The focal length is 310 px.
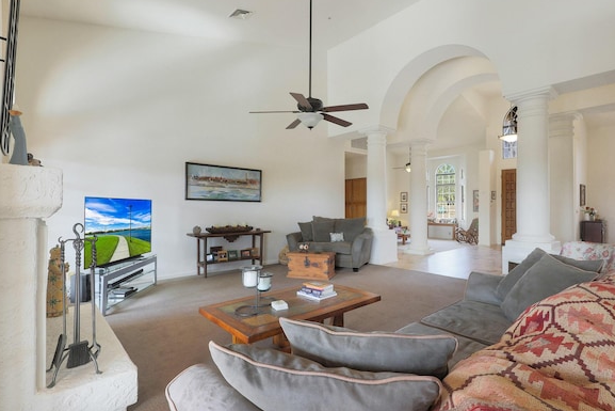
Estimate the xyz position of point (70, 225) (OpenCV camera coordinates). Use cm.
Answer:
(-293, 25, 396)

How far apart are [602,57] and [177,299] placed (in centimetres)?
539

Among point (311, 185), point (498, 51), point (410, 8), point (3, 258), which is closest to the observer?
point (3, 258)

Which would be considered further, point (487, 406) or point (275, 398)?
point (275, 398)

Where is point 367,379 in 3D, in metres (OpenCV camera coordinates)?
(0.13, 0.38, 0.67)

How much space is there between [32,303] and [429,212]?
11780 mm

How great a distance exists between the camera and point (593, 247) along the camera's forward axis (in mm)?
2725

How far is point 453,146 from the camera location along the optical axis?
10.8m

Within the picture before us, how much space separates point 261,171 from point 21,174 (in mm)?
4406

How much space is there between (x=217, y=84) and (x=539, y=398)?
18.1 ft

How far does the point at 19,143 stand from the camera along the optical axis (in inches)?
60.7

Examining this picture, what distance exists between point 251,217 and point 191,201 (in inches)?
42.8

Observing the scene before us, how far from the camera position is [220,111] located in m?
5.20

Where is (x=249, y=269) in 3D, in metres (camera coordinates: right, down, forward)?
(-0.40, 0.45, 2.20)

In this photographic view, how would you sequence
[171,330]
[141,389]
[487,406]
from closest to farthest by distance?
[487,406] → [141,389] → [171,330]

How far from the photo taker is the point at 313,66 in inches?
249

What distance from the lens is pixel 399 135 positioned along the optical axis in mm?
7035

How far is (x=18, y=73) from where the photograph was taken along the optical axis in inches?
146

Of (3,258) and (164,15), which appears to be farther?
(164,15)

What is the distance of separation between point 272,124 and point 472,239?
7.21m

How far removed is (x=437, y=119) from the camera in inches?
269

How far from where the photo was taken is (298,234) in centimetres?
555

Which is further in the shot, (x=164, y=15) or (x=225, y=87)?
(x=225, y=87)
